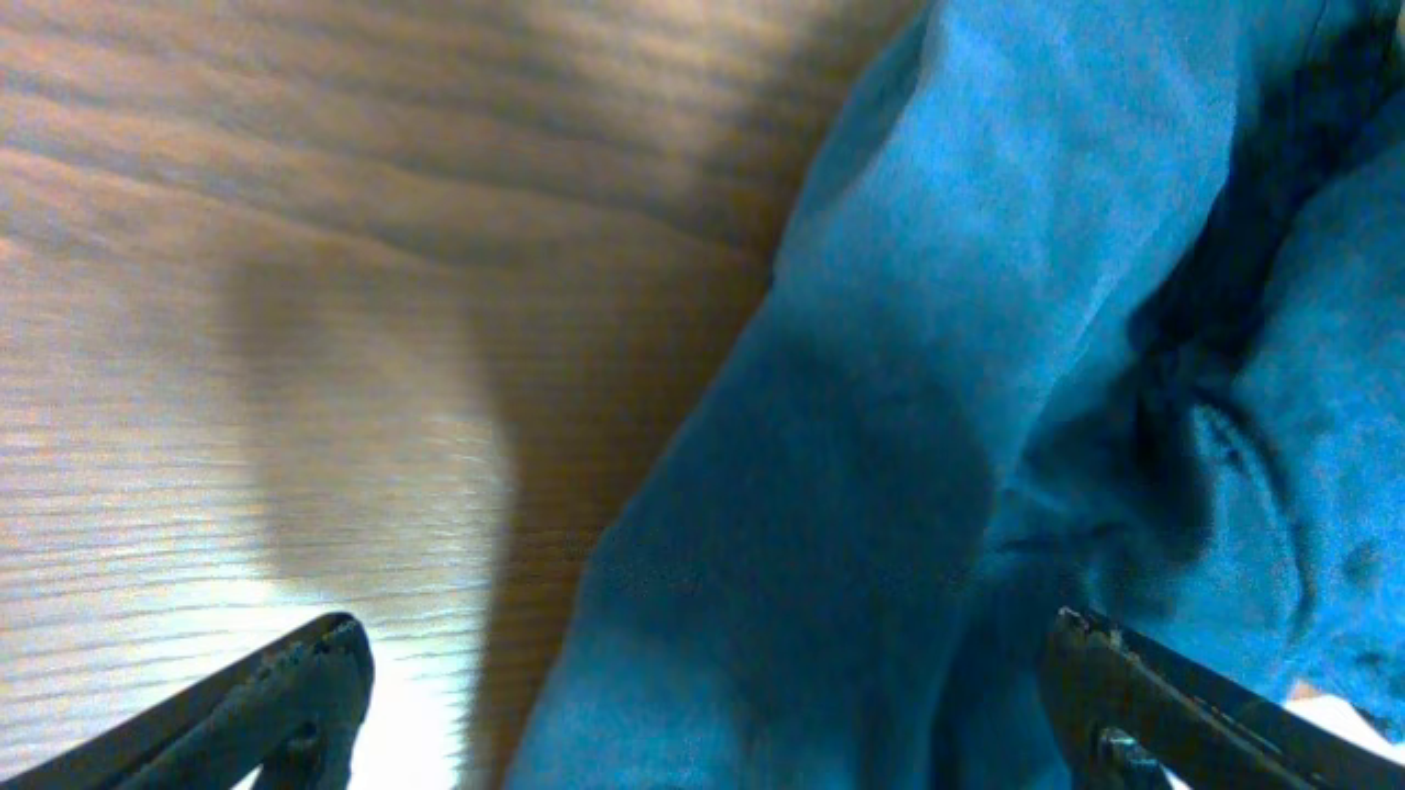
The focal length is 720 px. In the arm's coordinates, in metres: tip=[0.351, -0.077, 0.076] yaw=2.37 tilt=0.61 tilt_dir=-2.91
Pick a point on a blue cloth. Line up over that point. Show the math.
Blue cloth: pixel (901, 494)
Spot straight below the gripper: (682, 633)
Gap right in the image ≈ 0.032 m
Gap up in the image ≈ 0.019 m
Image right, in the arm's axes = (cos(yaw), sin(yaw)) = (cos(2.37), sin(2.37)) = (-0.717, 0.697)
Image up, in the arm's axes = (-sin(yaw), cos(yaw)) = (-0.697, -0.717)
Move = gap right × image right + gap up × image up = 0.032 × (-0.717, 0.697) + 0.019 × (-0.697, -0.717) = (-0.036, 0.009) m
Target = tip + move = (0.351, -0.077) + (-0.036, 0.009) = (0.315, -0.068) m
Distance to move = √((-0.036)² + 0.009²) = 0.037 m
Lined up to begin with (within 0.02 m)? 0.037 ≥ 0.02, so no
